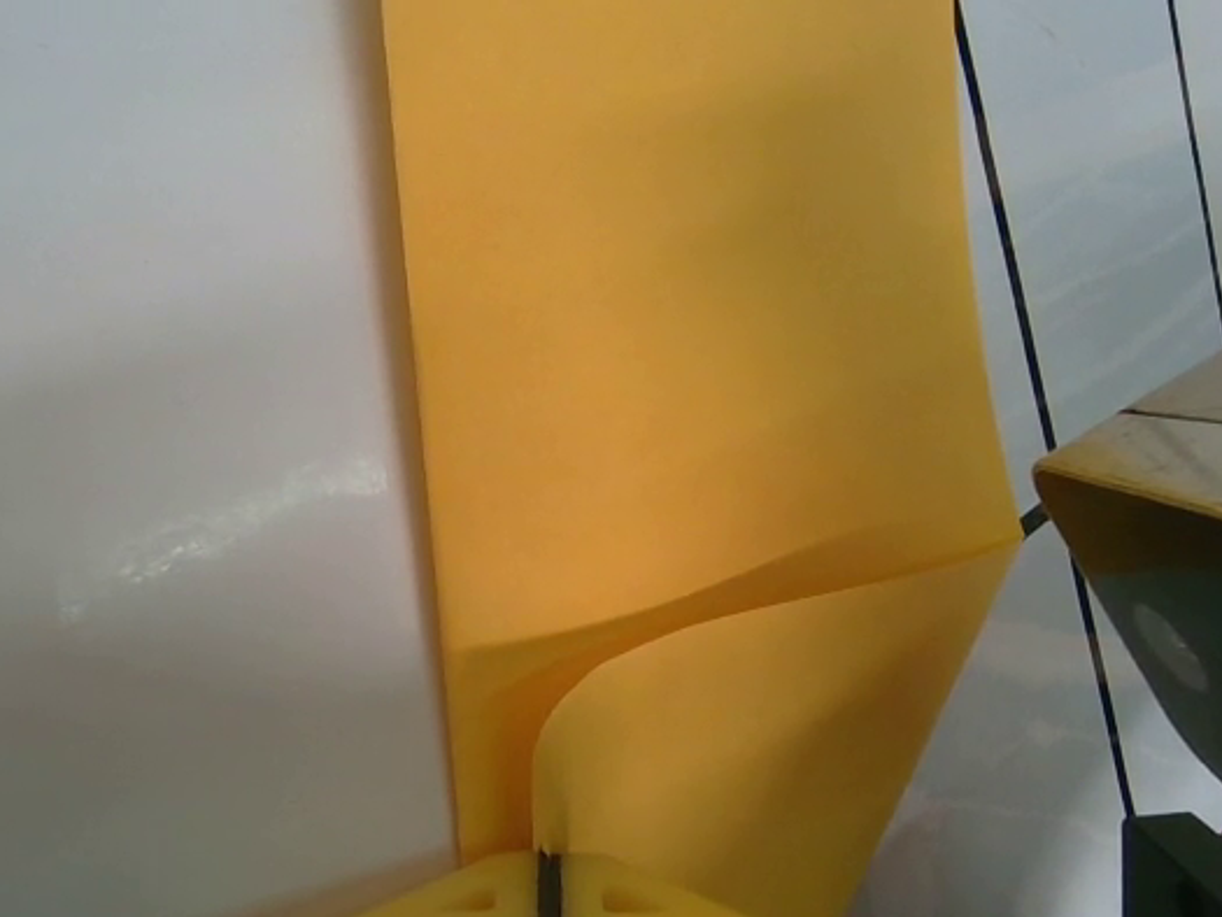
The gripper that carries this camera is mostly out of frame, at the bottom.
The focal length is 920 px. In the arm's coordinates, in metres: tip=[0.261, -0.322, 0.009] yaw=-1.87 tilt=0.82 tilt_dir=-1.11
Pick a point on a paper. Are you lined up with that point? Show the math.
Paper: at (678, 350)
Where the gripper would land if it went straight down: (536, 894)
Offset right in the picture ≈ 0.017 m
Offset up in the picture ≈ 0.060 m
Picture right, in the arm's axes = (cos(yaw), sin(yaw)) = (cos(-1.87), sin(-1.87)) = (-0.295, -0.956)
Picture up, in the arm's axes = (-sin(yaw), cos(yaw)) = (0.956, -0.295)
Move = offset right × picture right + offset up × picture up = 0.017 × (-0.295, -0.956) + 0.060 × (0.956, -0.295) = (0.052, -0.034) m
New position = tip + move = (0.261, -0.322) + (0.052, -0.034) = (0.313, -0.356) m
Distance to move = √(0.052² + (-0.034)²) = 0.062 m
Lined up (within 0.02 m)? 0.062 ≥ 0.02, so no
